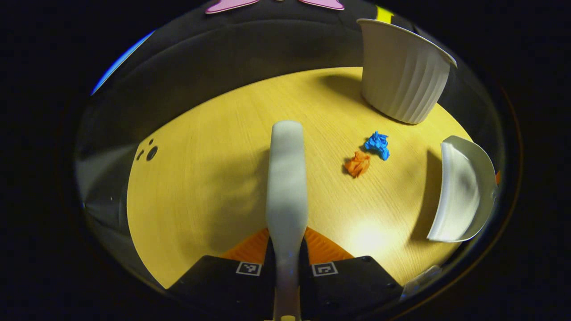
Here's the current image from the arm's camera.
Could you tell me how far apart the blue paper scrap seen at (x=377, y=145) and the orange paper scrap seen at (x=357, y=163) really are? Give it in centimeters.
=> ~5.0 centimeters
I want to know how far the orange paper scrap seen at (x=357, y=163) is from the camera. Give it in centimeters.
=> ~17.7 centimeters
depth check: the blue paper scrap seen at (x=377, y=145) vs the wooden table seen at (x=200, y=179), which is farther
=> the wooden table
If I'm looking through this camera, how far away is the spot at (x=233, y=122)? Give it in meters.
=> ~0.272 meters
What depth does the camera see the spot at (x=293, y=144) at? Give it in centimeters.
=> ~12.6 centimeters
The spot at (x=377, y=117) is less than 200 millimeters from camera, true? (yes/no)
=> no
